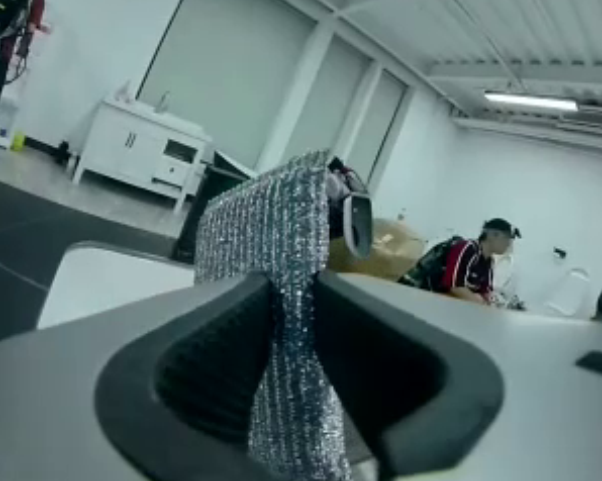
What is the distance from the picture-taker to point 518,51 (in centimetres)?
237.7

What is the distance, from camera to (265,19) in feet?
8.71

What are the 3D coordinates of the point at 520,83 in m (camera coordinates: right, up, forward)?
(2.476, 1.525, 2.656)

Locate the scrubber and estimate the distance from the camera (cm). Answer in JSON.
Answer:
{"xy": [267, 231], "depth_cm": 12.1}

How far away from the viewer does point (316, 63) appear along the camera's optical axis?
3071 millimetres

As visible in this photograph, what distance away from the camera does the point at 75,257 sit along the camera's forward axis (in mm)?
428

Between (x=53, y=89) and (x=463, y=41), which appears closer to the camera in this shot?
(x=53, y=89)

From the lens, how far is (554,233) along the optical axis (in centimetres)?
353.2

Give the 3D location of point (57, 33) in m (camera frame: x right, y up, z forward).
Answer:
(-2.182, 1.626, 1.780)

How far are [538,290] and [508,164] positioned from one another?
181.4cm

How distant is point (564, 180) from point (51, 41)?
6.09 meters

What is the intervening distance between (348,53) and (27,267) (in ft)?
12.71

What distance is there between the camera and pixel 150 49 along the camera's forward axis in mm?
2275

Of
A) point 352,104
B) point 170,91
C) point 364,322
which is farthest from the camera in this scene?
point 352,104

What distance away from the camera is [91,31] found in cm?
192.4

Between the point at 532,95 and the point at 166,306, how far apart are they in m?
3.96

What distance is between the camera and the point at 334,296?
0.369 ft

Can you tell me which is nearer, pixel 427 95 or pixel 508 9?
pixel 508 9
